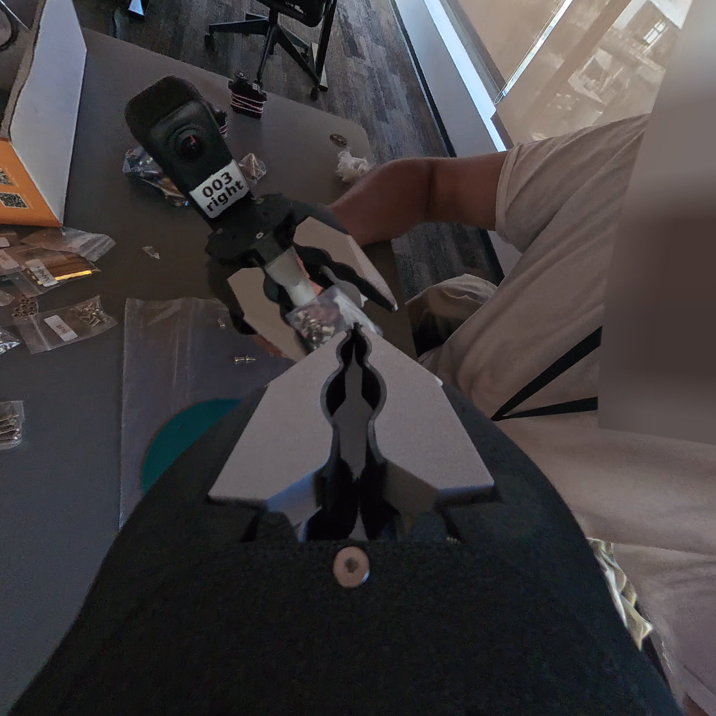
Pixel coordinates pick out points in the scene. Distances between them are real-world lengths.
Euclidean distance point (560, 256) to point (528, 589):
40.7 cm.
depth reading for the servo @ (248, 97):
46.5 cm.
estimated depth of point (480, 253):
195.1 cm.
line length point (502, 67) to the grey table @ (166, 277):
282.1 cm.
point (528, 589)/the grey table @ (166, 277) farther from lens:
The grey table @ (166, 277).
